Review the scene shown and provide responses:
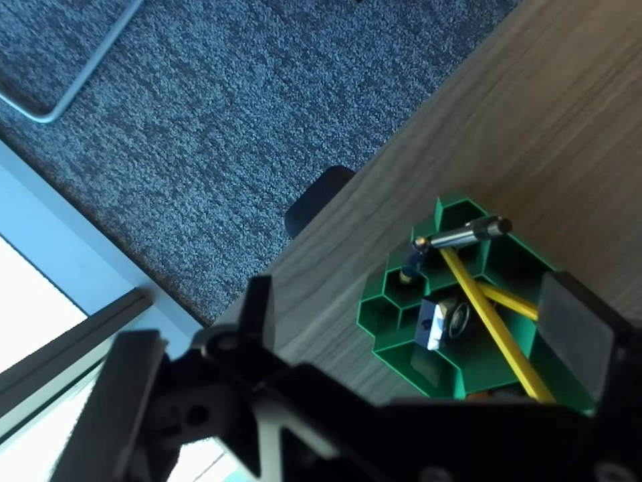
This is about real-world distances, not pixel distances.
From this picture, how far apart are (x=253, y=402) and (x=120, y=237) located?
46.69 inches

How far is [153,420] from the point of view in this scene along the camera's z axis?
9.7 cm

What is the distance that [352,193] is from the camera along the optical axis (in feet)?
1.071

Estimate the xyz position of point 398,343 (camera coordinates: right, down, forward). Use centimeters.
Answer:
(4.4, 5.9, 28.1)

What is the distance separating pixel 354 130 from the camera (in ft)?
3.377

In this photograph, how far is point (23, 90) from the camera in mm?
1146

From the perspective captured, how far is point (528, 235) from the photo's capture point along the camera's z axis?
1.025ft

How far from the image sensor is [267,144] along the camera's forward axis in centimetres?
107.0

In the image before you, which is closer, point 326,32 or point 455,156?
point 455,156

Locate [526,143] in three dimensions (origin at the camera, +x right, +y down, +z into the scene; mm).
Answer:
(125, -59, 299)

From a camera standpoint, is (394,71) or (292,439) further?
(394,71)

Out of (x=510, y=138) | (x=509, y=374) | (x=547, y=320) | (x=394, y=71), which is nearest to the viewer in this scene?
(x=547, y=320)

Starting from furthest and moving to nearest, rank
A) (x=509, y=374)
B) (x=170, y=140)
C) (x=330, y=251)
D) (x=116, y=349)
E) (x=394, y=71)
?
1. (x=170, y=140)
2. (x=394, y=71)
3. (x=330, y=251)
4. (x=509, y=374)
5. (x=116, y=349)

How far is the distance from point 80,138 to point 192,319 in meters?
0.502

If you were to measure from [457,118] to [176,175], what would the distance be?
3.029ft

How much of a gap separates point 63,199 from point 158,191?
0.810 feet

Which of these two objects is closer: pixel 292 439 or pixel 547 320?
pixel 292 439

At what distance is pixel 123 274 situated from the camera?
3.923ft

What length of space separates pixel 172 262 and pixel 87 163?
30.7cm

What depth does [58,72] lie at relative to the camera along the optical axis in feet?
3.675

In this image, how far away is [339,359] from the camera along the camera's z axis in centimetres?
35.6

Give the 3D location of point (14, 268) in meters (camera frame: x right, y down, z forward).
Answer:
(-0.738, 0.065, 1.181)

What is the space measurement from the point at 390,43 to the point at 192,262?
2.152ft
